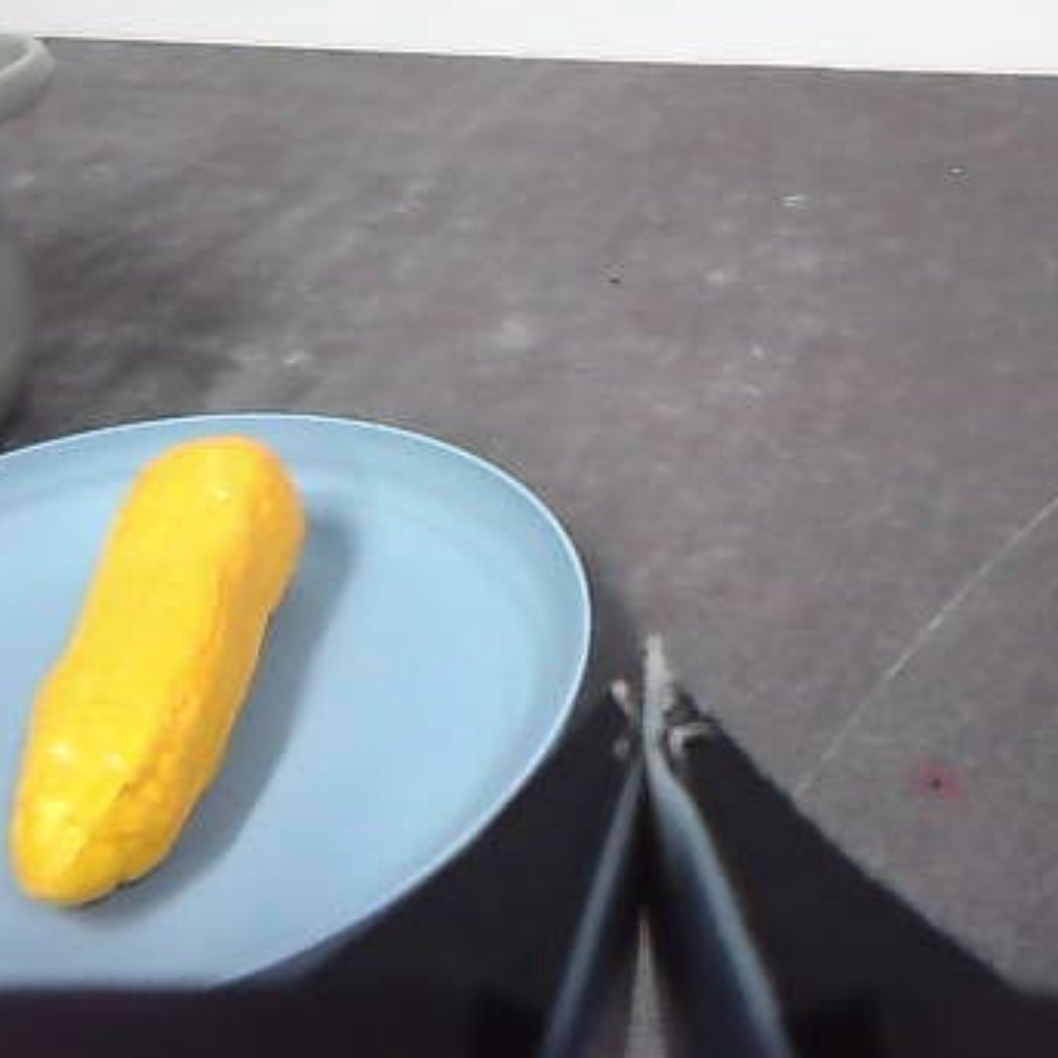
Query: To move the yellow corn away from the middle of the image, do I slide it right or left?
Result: Left
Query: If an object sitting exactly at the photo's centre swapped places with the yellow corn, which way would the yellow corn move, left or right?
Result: Right
